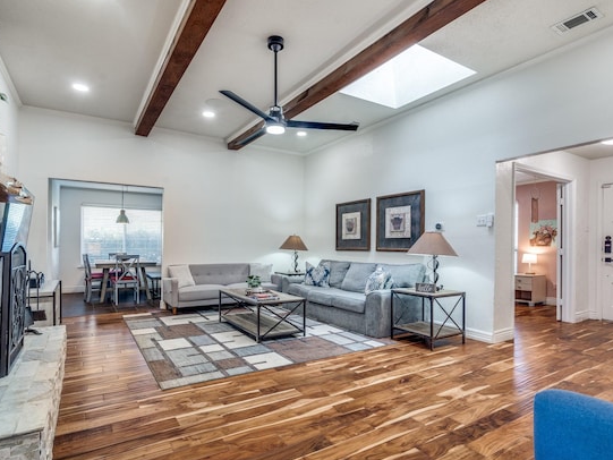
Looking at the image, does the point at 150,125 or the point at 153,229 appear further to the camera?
the point at 153,229

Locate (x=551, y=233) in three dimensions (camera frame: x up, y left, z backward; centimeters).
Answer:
(-8, -467, -694)

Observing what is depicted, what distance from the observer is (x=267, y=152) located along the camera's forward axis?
731cm

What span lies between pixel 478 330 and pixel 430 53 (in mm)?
3515

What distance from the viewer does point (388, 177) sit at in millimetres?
5648

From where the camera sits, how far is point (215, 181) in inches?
265

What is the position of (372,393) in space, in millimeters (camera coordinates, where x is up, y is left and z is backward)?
(-1265, -505, -2767)

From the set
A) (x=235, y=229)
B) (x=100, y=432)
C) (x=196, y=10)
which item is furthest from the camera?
(x=235, y=229)

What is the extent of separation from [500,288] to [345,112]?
3.17 m

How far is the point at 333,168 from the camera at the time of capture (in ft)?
22.6

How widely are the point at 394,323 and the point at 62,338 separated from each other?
3.55 metres

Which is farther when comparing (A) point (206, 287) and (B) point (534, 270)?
(B) point (534, 270)

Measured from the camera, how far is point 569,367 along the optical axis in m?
3.44

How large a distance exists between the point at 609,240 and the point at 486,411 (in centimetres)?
490

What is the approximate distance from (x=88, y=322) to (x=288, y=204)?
13.6ft

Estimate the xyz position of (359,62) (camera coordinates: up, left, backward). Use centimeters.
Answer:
(166, -53, -360)

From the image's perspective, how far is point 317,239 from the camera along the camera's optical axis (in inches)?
288

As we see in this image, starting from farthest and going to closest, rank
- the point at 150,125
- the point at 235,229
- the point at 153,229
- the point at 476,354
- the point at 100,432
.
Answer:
the point at 153,229
the point at 235,229
the point at 150,125
the point at 476,354
the point at 100,432

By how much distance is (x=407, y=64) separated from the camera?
193 inches

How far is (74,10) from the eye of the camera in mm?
3033

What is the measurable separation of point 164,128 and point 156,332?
11.7ft

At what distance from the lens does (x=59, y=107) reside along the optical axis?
5.27 m
